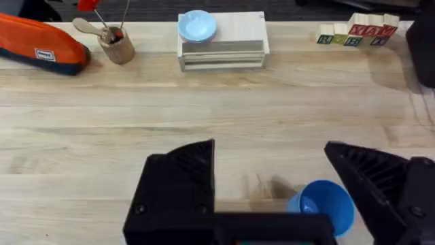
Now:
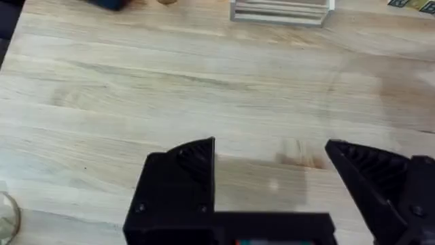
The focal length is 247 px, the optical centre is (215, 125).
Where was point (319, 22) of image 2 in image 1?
[260, 65]
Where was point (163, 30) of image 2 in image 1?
[120, 88]
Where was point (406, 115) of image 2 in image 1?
[351, 136]
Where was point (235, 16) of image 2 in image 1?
[185, 68]
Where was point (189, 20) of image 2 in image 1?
[144, 76]
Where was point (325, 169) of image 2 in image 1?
[286, 199]
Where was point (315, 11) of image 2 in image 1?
[254, 56]
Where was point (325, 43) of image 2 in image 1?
[269, 82]
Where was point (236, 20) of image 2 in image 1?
[187, 71]
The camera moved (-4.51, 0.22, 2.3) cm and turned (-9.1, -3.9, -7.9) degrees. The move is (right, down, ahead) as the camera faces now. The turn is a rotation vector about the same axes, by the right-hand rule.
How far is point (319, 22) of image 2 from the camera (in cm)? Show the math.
Same point in image 1: (260, 65)
Lens distortion: small
With the camera's turn undone = (260, 65) rotated by (9.1, 3.9, 7.9) degrees = (292, 29)
Disparity in x = 292 - 319 = -27 px
Pixels from centre = 292 - 215 = 77 px
Depth = (focal length × move right - pixels from centre × move ahead) / disparity = (247 × (-4.51) - 77 × 2.3) / (-27) = (-1113.97 - 177.1) / (-27) = -1291.07 / (-27) = 47.8 cm
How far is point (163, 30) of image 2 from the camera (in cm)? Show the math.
Same point in image 1: (120, 88)
Lens distortion: small
With the camera's turn undone = (120, 88) rotated by (9.1, 3.9, 7.9) degrees = (144, 36)
Disparity in x = 144 - 163 = -19 px
Pixels from centre = 144 - 215 = -71 px
Depth = (focal length × move right - pixels from centre × move ahead) / disparity = (247 × (-4.51) - (-71) × 2.3) / (-19) = (-1113.97 - (-163.3)) / (-19) = -950.67 / (-19) = 50.0 cm
